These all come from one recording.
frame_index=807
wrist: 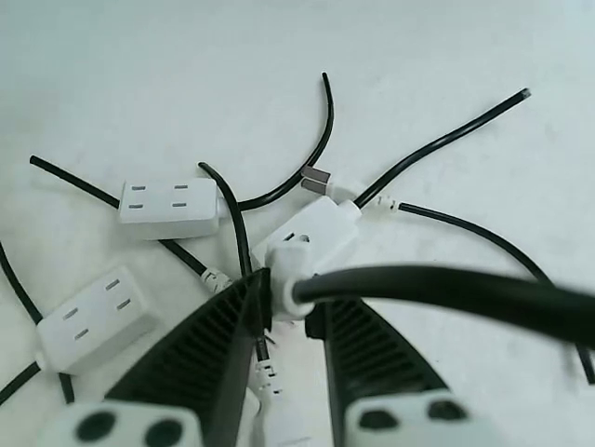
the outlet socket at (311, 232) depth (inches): 8.2
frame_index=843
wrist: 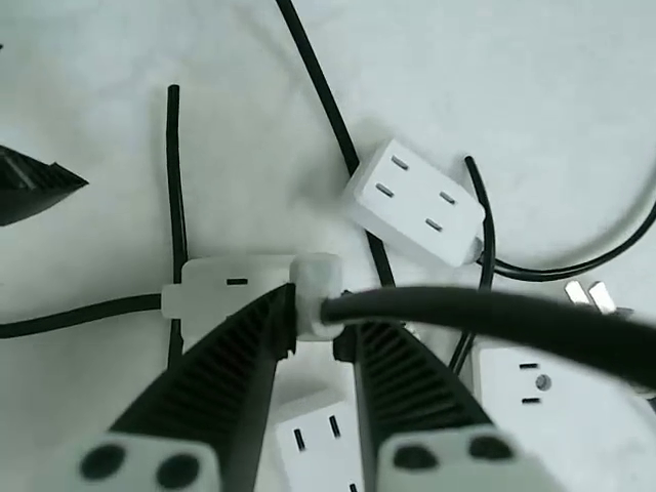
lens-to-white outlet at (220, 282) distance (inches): 6.7
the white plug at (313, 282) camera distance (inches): 4.8
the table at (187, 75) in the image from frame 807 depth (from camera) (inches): 11.5
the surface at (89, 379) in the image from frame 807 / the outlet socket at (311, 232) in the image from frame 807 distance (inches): 5.0
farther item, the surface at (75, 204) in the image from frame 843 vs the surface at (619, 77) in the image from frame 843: surface at (619, 77) in the image from frame 843
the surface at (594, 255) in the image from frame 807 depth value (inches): 8.1
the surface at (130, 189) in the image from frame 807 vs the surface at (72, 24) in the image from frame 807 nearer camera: surface at (130, 189) in the image from frame 807
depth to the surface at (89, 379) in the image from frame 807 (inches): 7.9
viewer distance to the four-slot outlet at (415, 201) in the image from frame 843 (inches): 6.6
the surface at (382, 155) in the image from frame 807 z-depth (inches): 9.6
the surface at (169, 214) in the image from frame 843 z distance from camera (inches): 7.0
